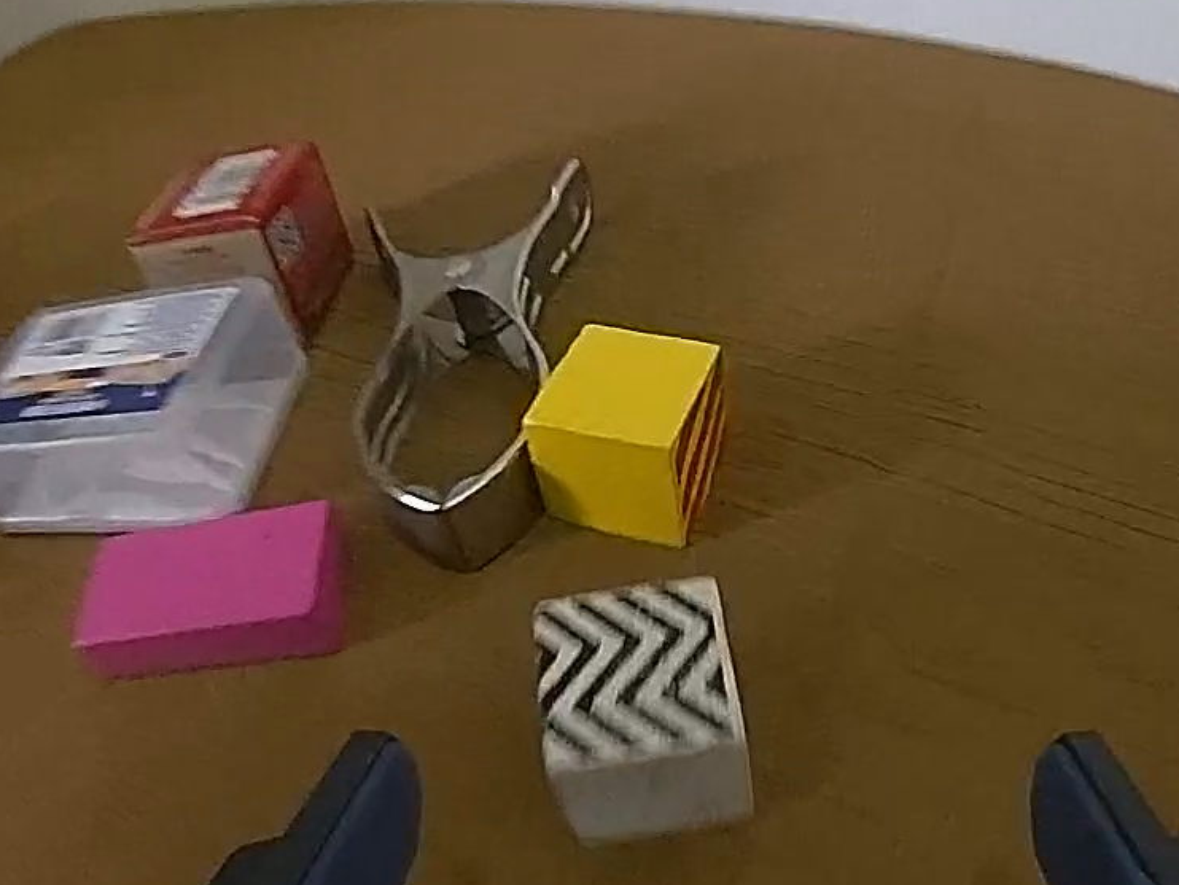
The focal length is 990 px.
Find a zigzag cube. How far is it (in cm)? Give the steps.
Pixel: (642, 705)
Edges: (541, 727), (741, 696)
Apparent span = sqrt((741 - 541)**2 + (727 - 696)**2) = 202 px
True span ~ 2.9 cm
Distance = focal length * true span / apparent span = 990 * 2.9 / 202 = 14.2 cm
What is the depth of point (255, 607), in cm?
17.1
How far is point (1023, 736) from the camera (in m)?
0.16
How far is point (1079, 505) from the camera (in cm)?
18.8
